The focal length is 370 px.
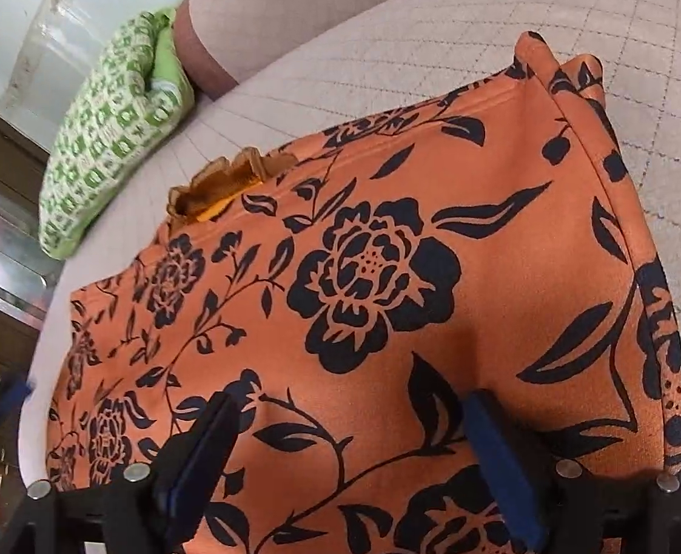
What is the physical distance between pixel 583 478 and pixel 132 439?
0.224 m

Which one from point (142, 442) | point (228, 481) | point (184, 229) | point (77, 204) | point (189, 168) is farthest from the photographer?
point (77, 204)

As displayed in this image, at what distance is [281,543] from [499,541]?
7.3 cm

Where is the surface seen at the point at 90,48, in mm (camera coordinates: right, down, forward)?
(-730, -677, 759)

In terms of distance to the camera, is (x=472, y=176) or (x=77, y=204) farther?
(x=77, y=204)

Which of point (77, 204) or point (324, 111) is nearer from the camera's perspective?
point (324, 111)

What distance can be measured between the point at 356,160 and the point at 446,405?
0.131 metres

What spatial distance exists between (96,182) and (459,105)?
67.0 cm

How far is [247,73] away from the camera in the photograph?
0.554 meters

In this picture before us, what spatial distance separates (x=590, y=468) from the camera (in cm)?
7.2

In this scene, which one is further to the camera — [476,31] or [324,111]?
[324,111]

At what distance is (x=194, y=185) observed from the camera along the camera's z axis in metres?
0.295

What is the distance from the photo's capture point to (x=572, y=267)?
98mm

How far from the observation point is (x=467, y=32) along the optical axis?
0.798 feet

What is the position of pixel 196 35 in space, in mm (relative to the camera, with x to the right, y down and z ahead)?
(-250, -421, 518)

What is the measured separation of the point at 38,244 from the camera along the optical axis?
3.214ft

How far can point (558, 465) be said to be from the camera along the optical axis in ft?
0.219

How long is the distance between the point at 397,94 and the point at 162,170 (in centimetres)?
42.3

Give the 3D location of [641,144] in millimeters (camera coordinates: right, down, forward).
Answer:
(134, -62, 121)

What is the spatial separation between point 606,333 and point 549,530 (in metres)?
0.057

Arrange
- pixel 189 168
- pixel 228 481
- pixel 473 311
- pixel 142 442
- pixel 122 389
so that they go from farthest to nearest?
pixel 189 168
pixel 122 389
pixel 142 442
pixel 228 481
pixel 473 311

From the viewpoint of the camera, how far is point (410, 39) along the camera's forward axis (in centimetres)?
28.6

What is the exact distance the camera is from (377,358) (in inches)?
4.81
